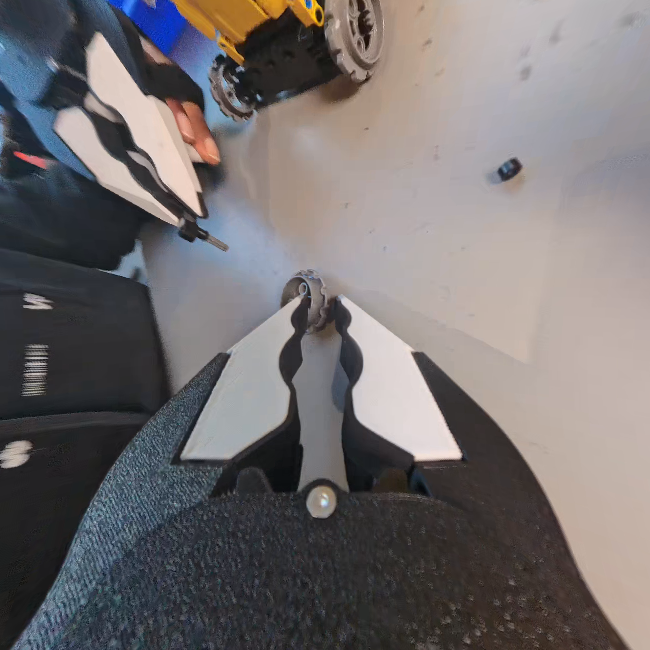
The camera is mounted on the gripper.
What distance separates the spot at pixel (139, 61) from the camera?
Answer: 14.8cm
what depth is the spot at pixel (267, 317) at
Answer: 20.3cm
How far from the camera would you say the spot at pixel (64, 376) is?
Answer: 25.8cm
How do the spot at pixel (235, 359) and the spot at pixel (89, 280) compare, which is closer to the camera?
Answer: the spot at pixel (235, 359)
farther from camera: the spot at pixel (353, 419) than the spot at pixel (605, 154)? Reply YES or NO.
Answer: NO
Report the point-to-point distance between the spot at pixel (139, 61) and the spot at pixel (89, 280).
Answer: 27.6cm
